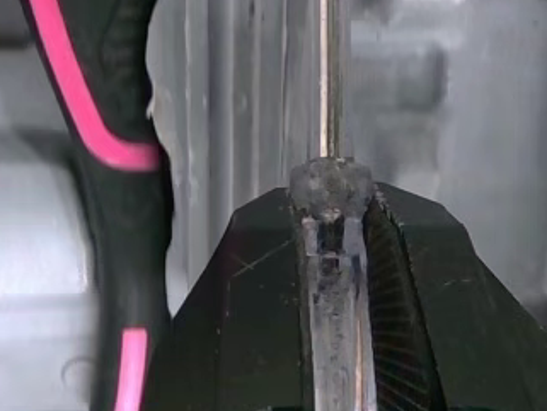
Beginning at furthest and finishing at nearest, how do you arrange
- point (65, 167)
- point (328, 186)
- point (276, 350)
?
point (65, 167) → point (328, 186) → point (276, 350)

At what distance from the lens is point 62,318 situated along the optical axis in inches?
4.86

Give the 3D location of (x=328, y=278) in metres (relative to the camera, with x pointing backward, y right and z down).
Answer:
(-0.092, 0.007, 0.010)

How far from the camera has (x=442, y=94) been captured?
0.118m

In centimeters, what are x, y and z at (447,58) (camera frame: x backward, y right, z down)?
(-11.6, 3.0, -2.6)

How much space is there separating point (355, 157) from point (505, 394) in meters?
0.064

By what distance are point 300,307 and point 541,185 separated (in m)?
0.076

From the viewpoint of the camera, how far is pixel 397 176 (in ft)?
0.398

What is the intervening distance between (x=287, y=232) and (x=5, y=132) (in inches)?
2.25

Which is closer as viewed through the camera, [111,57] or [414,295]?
[414,295]

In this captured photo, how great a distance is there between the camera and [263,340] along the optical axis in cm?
6.5

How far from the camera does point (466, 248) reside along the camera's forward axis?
0.075m

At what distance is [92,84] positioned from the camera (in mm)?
102

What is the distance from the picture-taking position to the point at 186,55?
0.105m

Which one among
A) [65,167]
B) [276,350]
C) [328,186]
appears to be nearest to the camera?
[276,350]

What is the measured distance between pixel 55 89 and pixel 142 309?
0.130 feet

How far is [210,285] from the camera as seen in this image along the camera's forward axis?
71 mm

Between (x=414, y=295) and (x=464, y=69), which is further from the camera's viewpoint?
(x=464, y=69)

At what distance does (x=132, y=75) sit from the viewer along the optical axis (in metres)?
0.103

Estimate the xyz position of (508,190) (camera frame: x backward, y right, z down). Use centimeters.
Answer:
(-12.5, 4.4, -0.3)

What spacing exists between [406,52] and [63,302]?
0.246 ft

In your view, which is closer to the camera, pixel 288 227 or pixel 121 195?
pixel 288 227
